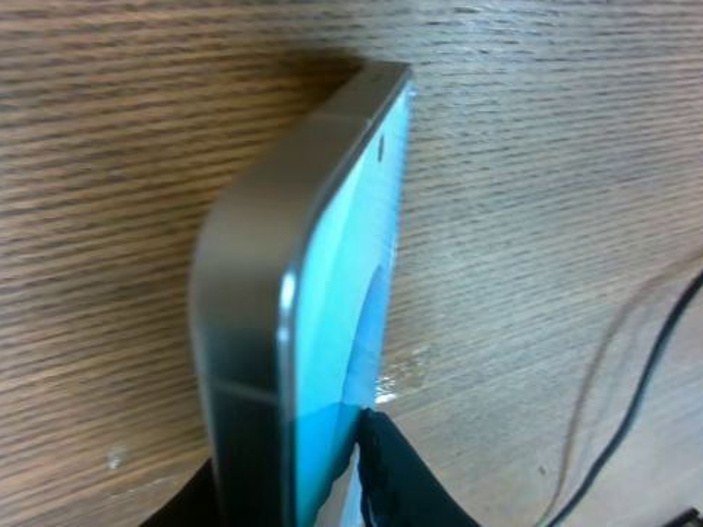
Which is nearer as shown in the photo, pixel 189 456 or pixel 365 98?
pixel 365 98

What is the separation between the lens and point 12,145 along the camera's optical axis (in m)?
0.07

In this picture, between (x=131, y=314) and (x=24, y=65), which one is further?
(x=131, y=314)

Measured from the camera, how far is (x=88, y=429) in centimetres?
10.1

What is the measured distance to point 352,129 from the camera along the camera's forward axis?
0.227 ft

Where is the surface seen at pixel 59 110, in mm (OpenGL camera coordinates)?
(-45, 23, -70)

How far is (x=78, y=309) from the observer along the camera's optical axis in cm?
8.6

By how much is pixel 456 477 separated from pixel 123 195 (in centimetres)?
17.7

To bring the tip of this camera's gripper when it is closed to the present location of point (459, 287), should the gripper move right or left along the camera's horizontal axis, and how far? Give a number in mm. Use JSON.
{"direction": "right", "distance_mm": 37}

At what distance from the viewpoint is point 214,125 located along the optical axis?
0.08m

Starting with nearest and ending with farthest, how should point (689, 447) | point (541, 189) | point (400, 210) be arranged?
point (400, 210)
point (541, 189)
point (689, 447)

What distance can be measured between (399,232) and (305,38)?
0.05m

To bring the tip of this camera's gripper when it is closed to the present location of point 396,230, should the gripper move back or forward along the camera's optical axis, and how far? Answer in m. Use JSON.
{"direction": "forward", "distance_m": 0.018}

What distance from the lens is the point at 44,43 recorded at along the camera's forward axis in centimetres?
6.5

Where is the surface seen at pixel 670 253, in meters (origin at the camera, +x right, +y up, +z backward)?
(0.122, 0.004, -0.187)

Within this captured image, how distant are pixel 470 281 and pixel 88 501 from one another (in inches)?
4.50

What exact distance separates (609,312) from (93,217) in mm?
183

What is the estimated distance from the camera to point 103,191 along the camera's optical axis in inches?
3.08

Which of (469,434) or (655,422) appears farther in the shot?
(655,422)

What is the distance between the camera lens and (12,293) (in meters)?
0.08

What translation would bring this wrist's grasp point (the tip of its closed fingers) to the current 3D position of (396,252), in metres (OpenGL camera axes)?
(0.017, 0.037, -0.023)

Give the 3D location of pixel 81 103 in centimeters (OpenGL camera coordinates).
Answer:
(-4.2, 2.5, -7.1)

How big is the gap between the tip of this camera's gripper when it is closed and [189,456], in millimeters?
46

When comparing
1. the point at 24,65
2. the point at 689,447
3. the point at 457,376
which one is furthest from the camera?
the point at 689,447

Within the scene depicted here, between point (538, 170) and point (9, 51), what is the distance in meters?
0.12

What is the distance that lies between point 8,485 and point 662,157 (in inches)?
7.76

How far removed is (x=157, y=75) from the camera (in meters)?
0.07
